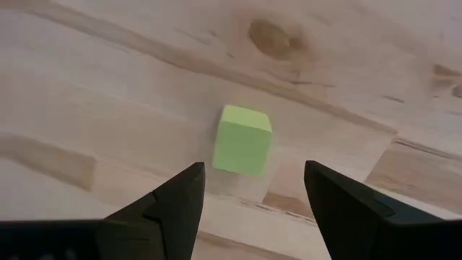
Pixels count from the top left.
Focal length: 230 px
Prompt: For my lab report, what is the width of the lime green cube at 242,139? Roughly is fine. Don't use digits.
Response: Three centimetres.

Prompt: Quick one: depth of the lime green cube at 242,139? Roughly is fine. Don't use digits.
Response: Thirteen centimetres.

